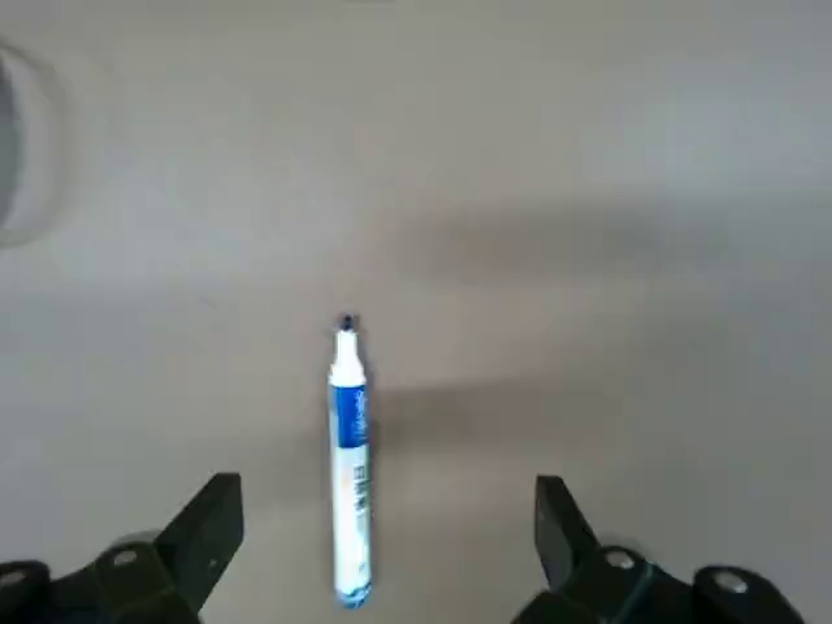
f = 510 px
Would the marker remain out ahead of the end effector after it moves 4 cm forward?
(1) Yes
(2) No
1
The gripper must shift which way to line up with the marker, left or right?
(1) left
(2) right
1
